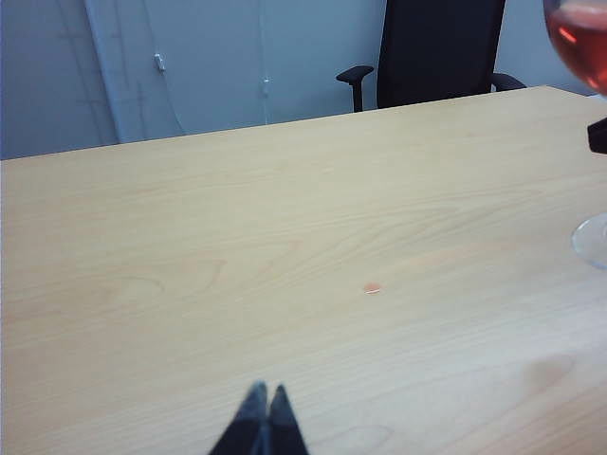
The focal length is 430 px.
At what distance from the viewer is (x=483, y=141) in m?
0.65

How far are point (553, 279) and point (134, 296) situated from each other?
0.35 metres

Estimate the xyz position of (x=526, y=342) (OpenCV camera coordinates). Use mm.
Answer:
(150, 80, 303)

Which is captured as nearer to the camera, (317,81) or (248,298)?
(248,298)

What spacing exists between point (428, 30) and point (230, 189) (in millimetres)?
1681

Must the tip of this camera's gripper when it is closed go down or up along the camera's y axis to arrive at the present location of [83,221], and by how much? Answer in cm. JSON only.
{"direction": "up", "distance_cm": 4.6}

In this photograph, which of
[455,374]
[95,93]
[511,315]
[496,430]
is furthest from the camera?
[95,93]

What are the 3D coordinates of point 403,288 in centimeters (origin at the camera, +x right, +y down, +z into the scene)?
(7.6, 5.0, 35.6)

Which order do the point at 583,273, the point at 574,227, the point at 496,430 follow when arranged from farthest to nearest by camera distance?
1. the point at 574,227
2. the point at 583,273
3. the point at 496,430

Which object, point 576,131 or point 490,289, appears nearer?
point 490,289

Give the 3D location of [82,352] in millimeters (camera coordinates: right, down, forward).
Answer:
(-161, 87, 304)

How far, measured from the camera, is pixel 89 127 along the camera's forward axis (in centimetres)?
176.8

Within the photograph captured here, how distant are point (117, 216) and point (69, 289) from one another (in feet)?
0.41

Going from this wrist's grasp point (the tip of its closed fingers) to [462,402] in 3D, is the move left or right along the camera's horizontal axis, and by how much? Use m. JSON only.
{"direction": "right", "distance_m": 0.101}

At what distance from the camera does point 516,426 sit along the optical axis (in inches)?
9.77

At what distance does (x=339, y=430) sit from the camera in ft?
0.81

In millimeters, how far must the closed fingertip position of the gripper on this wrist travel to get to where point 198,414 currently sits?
189

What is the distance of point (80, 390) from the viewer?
0.907ft

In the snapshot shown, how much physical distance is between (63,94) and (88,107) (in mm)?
98

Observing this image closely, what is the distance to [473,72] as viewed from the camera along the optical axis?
1768 mm

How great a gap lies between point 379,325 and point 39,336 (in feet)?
0.82

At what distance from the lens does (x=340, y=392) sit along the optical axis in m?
0.27

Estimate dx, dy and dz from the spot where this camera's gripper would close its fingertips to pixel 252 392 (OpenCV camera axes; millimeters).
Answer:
(-28, 65, 176)

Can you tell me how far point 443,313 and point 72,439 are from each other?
0.26 meters

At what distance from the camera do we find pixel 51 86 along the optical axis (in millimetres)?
1661

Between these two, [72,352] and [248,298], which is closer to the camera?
[72,352]

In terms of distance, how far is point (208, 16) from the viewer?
175.3cm
